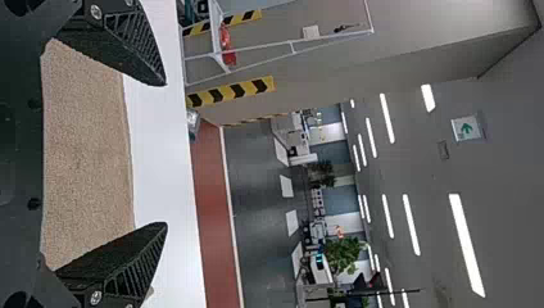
Input: Who's farther from the camera here, pixel [37, 277] or pixel [107, 182]? Answer in JSON.
Output: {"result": "pixel [107, 182]"}
Input: Along the viewing direction, how far away is pixel [416, 161]? Give it in feet. Answer in JSON.
Output: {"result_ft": 16.3}
Input: I want to know how far pixel [298, 203] is from the camera. Give it in feet. Answer in JSON.
Output: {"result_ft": 30.3}
Input: Checking: how far is pixel [277, 78] from my camera right now? Give it in feet. Answer in JSON.
Output: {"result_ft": 7.3}
Input: Give the depth of pixel [263, 12] relative to the camera. Give it in feet. Answer in JSON.
Output: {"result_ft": 7.7}
Input: camera to pixel [468, 36] distance pls
Give it in feet. Answer in JSON.
Output: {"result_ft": 6.5}
Input: I'd like to know the distance between pixel [277, 78] and pixel [37, 277]. Give it in feet. Answer in JSON.
Output: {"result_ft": 7.3}
